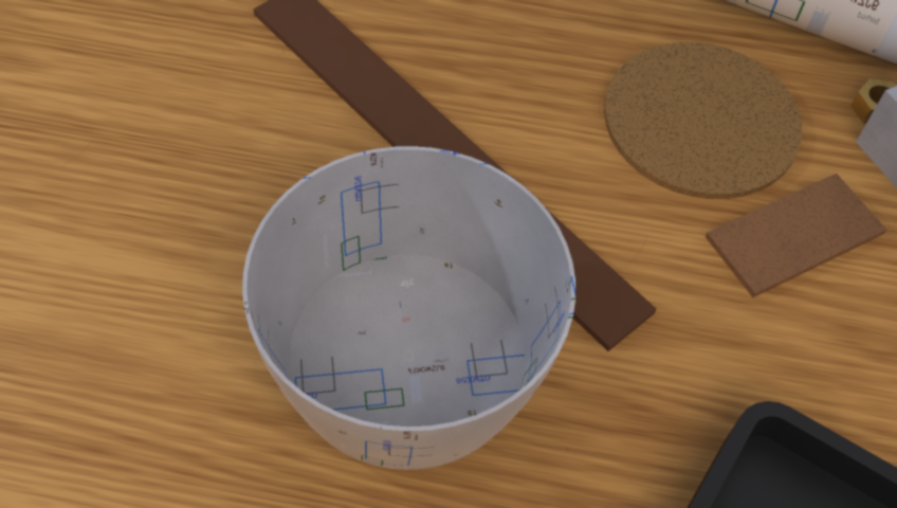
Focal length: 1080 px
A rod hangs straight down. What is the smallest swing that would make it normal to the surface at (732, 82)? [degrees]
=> 0°
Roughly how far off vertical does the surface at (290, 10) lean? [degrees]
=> 90°
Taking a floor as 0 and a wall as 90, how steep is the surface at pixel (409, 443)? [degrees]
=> 82°
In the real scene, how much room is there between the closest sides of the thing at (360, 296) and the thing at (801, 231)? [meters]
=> 0.091 meters
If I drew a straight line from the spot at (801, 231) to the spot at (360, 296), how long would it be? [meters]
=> 0.191 meters
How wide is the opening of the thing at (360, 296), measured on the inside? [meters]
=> 0.113 meters
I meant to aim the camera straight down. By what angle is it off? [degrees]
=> 33°
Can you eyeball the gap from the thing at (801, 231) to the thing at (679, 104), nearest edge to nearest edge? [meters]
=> 0.009 meters
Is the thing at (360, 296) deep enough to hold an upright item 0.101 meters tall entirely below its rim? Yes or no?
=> no
